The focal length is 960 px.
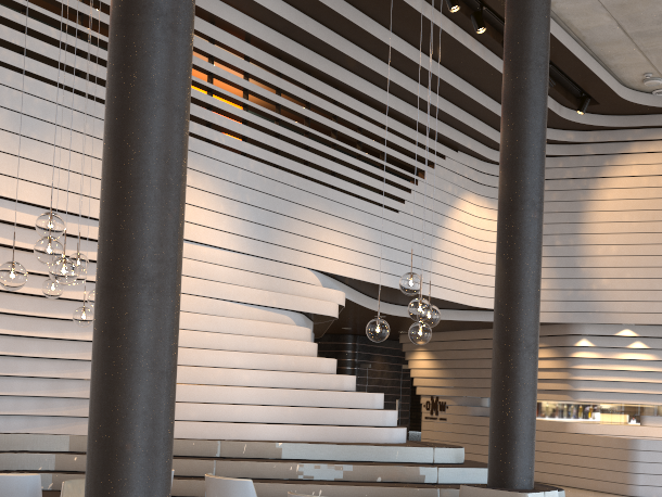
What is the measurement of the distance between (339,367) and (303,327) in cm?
1005

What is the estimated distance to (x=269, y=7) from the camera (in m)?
10.4

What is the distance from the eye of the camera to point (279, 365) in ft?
32.9

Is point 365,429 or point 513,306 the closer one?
point 513,306

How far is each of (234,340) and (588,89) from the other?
7.17 m

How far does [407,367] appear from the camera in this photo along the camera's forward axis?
66.4 ft

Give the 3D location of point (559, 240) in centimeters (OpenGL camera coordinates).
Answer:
(370, 12, -1568)

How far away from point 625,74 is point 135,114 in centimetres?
1130

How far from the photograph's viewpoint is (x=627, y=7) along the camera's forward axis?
38.8 ft

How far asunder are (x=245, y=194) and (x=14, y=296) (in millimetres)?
3011

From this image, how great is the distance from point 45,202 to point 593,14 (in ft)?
23.8

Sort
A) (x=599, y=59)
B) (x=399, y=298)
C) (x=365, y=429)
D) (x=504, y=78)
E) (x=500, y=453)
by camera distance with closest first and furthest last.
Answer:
1. (x=500, y=453)
2. (x=504, y=78)
3. (x=365, y=429)
4. (x=599, y=59)
5. (x=399, y=298)

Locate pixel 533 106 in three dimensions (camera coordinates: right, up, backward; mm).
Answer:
(1650, 1142, -8026)

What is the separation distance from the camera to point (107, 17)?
898cm

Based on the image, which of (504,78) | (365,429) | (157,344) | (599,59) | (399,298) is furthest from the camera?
(399,298)

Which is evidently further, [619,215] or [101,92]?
[619,215]

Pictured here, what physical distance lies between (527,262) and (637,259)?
26.4 feet

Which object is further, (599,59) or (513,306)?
(599,59)

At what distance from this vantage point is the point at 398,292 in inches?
540

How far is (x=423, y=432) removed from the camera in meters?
19.4

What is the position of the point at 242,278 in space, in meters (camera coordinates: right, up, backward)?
(-0.96, -0.33, -10.34)

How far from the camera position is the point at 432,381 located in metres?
19.3

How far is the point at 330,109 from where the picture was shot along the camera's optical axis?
12045 mm
